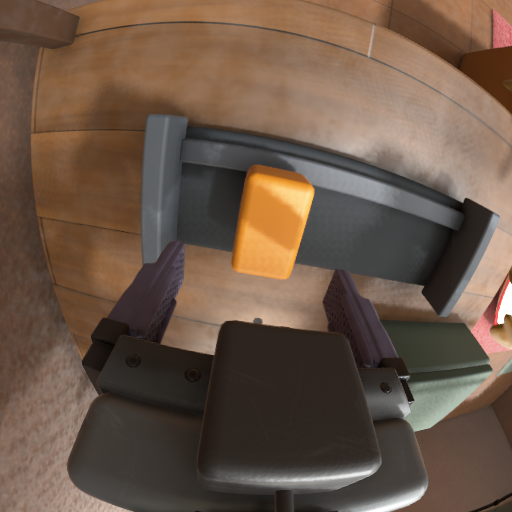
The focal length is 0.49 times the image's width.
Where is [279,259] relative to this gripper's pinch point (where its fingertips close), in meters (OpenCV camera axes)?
(0.018, -0.009, 0.051)

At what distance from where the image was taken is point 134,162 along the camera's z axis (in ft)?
0.89

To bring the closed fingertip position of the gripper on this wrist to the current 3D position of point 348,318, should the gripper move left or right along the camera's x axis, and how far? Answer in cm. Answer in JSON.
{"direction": "right", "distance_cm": 4.5}

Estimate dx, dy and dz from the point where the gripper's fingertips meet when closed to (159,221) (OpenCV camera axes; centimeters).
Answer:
(-9.1, -4.4, 6.1)

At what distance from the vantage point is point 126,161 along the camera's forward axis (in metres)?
0.27

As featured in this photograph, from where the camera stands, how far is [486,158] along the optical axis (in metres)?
0.24

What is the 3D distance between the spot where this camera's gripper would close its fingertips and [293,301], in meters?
0.22

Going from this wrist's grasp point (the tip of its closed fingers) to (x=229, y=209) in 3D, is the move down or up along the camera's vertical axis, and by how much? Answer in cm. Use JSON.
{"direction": "up", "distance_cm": 6.3}

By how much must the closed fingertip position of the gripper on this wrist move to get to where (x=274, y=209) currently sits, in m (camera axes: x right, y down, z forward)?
(0.013, -0.047, 0.030)

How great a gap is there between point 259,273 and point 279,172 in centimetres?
8.8

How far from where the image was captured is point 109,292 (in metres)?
0.37

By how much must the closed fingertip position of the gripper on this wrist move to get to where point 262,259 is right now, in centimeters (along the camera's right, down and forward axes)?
(0.4, -0.9, 5.2)

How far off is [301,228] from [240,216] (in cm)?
4.9

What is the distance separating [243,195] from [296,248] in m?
0.06

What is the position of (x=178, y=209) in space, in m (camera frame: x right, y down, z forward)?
(-0.088, -0.053, 0.272)

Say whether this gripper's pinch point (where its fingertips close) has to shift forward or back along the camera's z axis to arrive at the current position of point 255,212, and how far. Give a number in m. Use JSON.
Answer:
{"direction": "forward", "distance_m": 0.032}

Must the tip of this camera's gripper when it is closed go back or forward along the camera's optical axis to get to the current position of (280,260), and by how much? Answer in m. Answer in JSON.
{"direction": "forward", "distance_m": 0.052}

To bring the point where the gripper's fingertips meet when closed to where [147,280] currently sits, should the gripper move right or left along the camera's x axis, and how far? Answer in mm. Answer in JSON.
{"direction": "left", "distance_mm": 52}

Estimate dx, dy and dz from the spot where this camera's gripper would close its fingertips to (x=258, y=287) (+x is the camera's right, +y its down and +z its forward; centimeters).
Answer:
(0.2, 3.3, 19.7)

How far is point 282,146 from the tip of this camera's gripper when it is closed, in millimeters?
149
